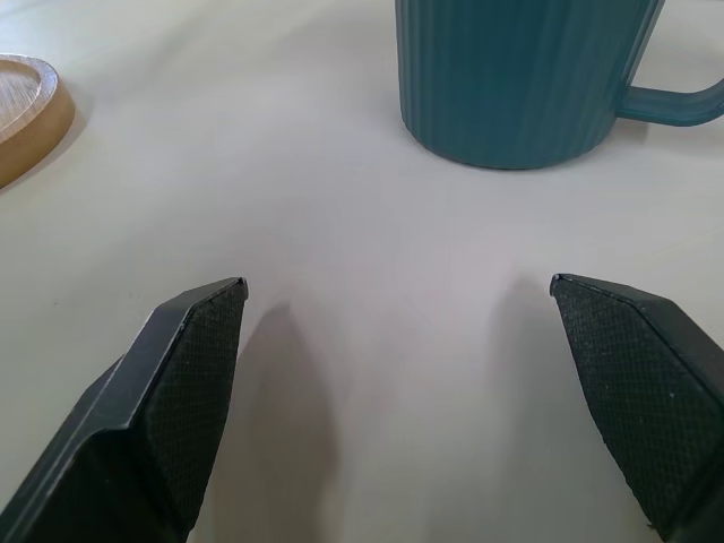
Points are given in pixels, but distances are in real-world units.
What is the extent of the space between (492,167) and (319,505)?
112 mm

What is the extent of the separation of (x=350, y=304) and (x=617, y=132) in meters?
0.11

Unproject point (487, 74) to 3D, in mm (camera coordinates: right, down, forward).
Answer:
(34, -52, 117)

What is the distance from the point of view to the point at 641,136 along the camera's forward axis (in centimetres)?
14.8

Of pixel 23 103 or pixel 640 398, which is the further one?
pixel 23 103

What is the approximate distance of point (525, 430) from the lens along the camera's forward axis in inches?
3.69

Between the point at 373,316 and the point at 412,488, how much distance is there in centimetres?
4.1

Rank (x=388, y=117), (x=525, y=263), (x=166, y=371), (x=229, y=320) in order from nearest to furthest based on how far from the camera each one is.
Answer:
(x=166, y=371) < (x=229, y=320) < (x=525, y=263) < (x=388, y=117)

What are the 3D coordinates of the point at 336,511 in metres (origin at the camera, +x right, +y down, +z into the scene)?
(-0.004, 0.047, 0.086)

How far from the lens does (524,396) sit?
98 mm

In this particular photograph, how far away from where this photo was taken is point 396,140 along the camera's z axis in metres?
0.16

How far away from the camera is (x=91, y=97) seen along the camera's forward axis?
0.20 metres

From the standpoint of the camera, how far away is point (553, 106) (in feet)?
0.40

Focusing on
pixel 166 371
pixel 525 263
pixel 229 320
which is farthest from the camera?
pixel 525 263

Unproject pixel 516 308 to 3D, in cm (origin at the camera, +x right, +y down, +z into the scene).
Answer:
(4.0, 0.9, 11.1)

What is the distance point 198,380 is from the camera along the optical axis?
2.81 inches

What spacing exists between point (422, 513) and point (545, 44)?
10.9 centimetres

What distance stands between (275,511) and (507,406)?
5.3 centimetres

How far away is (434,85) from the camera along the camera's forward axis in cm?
13.0

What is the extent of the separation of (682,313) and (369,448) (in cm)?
6.3

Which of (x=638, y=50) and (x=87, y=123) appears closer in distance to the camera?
(x=638, y=50)

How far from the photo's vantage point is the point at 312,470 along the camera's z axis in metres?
0.09

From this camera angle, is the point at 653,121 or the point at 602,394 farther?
the point at 653,121
